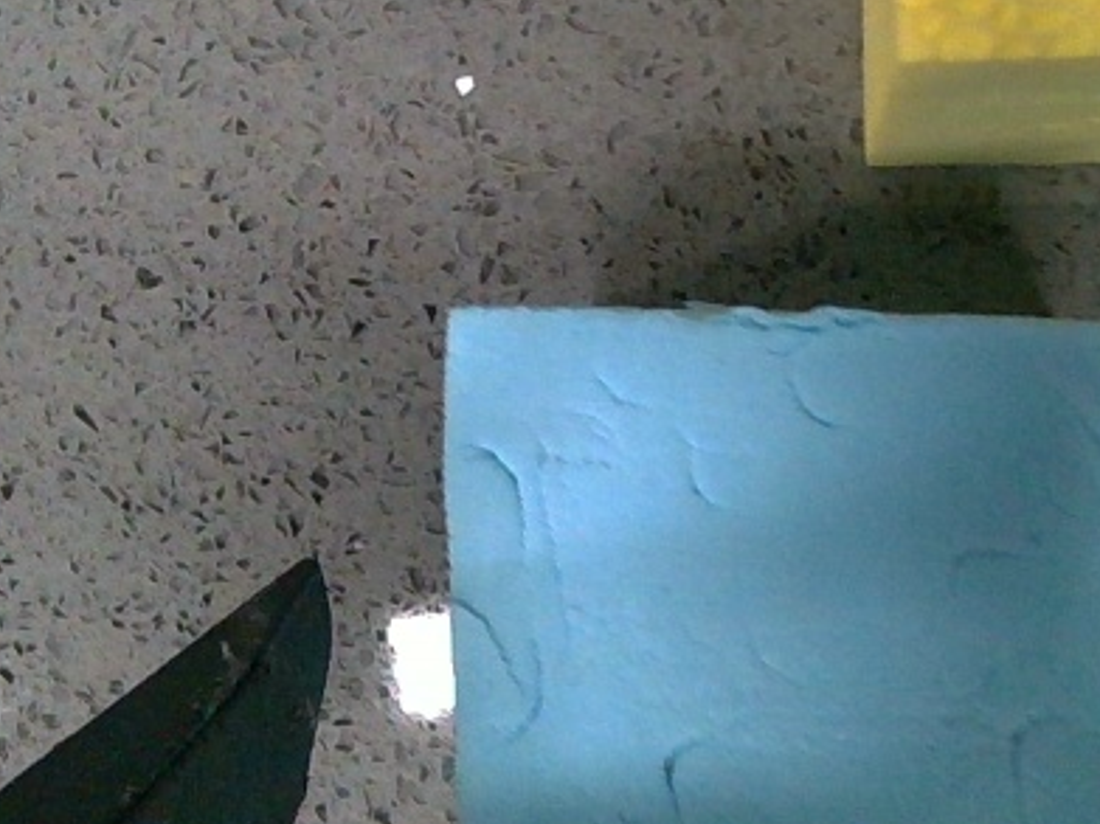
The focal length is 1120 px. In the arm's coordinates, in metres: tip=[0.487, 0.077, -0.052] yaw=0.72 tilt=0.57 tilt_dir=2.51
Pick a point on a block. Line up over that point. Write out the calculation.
Block: pixel (828, 594)
Spot straight below the gripper: (764, 590)
Offset right in the picture ≈ 0.005 m
Offset up in the picture ≈ 0.003 m
Picture right, in the arm's axes = (cos(yaw), sin(yaw)) = (cos(0.72), sin(0.72)) = (0.752, 0.659)
Picture up, in the arm's axes = (-sin(yaw), cos(yaw)) = (-0.659, 0.752)
Move = offset right * picture right + offset up * picture up = 0.005 * (0.752, 0.659) + 0.003 * (-0.659, 0.752) = (0.002, 0.006) m
Goal = tip + move = (0.487, 0.077) + (0.002, 0.006) = (0.489, 0.083) m
Distance to move = sqrt(0.002^2 + 0.006^2) = 0.006 m
Lined up to begin with (within 0.02 m)? 0.006 < 0.02, so yes
